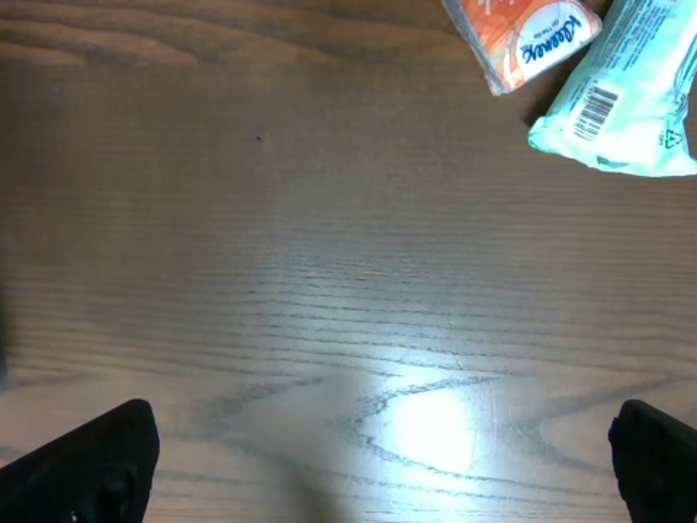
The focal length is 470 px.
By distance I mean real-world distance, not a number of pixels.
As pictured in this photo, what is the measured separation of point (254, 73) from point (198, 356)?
16.9 cm

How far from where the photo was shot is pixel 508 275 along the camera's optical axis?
0.267m

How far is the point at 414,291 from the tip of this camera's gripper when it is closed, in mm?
182

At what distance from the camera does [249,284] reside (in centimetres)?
28.1

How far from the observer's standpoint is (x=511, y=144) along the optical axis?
24.9 centimetres

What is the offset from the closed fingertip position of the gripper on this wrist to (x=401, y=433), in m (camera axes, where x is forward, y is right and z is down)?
(0.202, 0.029, 0.075)

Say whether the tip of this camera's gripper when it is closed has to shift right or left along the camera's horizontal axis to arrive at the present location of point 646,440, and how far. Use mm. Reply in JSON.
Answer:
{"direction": "right", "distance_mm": 45}

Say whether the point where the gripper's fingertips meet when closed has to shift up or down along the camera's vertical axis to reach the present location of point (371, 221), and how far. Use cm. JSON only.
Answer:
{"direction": "up", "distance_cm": 5.6}

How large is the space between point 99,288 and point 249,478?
0.154 m

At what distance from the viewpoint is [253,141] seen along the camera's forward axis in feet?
0.855

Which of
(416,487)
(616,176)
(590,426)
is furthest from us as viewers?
(416,487)

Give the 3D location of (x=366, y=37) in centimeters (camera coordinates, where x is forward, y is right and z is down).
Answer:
(24.3, 1.0, -11.6)

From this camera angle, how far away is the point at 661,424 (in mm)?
76

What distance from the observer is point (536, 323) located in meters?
0.272

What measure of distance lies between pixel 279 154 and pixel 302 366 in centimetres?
12.7

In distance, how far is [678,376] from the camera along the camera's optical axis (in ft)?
0.895

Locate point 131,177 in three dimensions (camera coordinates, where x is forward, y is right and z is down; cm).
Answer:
(27.1, -12.1, -4.7)

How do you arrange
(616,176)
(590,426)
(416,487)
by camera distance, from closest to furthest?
(616,176) → (590,426) → (416,487)

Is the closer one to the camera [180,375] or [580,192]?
[580,192]

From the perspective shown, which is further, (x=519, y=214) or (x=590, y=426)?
(x=590, y=426)

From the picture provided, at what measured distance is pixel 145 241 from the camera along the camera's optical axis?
0.280 metres

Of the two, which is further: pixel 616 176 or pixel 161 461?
pixel 161 461

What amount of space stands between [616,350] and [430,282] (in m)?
0.121

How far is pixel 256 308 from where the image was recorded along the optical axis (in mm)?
285

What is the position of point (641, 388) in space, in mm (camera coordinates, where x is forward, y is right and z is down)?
(277, 180, 78)

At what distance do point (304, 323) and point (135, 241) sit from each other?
108mm

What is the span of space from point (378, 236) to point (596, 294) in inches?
5.17
